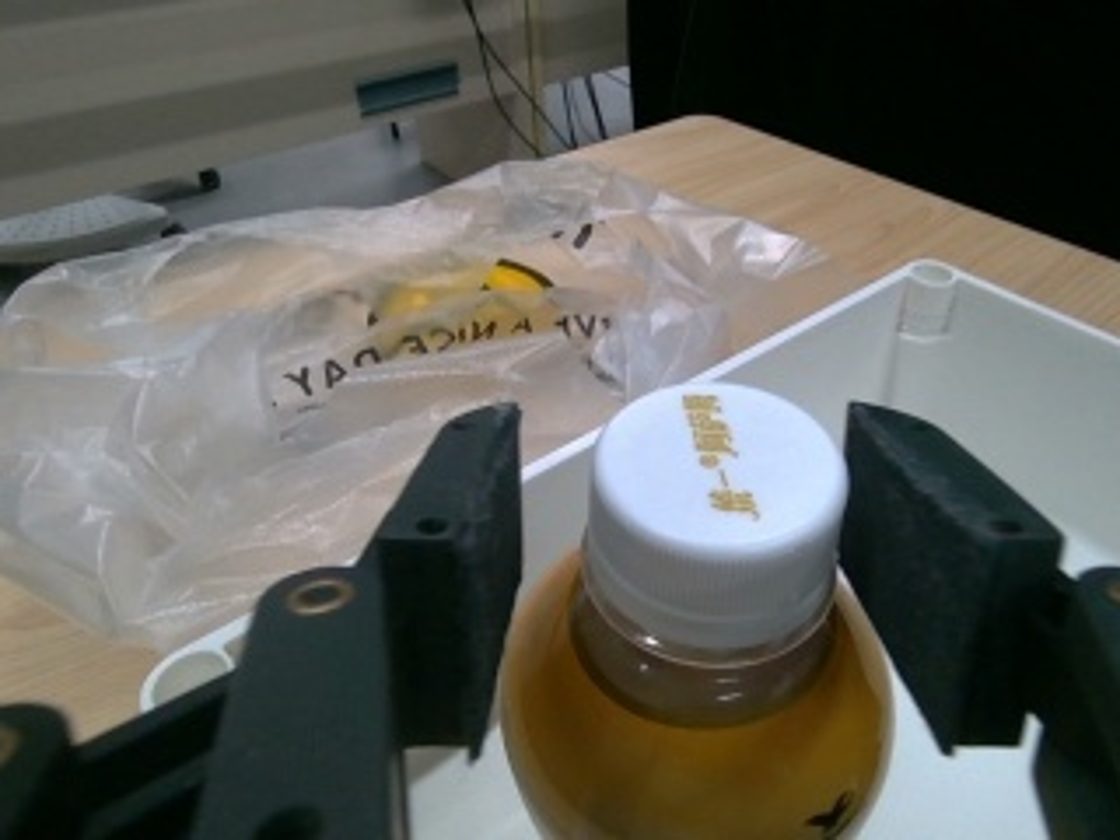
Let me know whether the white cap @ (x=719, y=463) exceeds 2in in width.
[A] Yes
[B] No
B
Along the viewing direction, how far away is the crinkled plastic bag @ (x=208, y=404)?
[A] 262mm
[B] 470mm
A
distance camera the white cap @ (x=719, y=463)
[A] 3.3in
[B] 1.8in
A
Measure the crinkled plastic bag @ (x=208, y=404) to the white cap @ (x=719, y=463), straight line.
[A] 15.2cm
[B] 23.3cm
B
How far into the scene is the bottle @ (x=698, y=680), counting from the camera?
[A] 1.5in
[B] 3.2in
B
